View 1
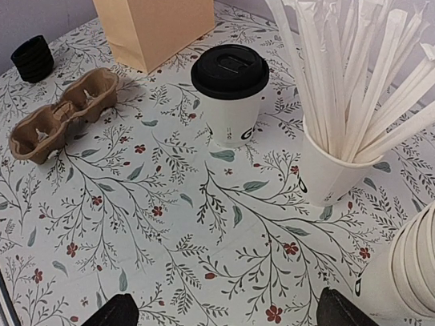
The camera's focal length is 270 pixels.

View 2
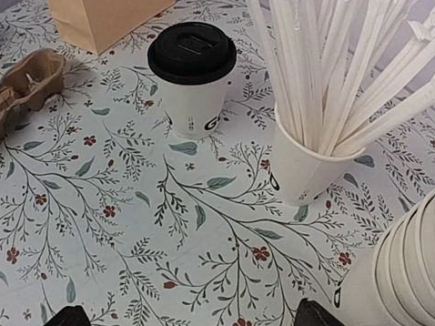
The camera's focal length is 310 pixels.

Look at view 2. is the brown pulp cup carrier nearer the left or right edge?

left

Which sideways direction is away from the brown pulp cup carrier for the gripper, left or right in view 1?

right

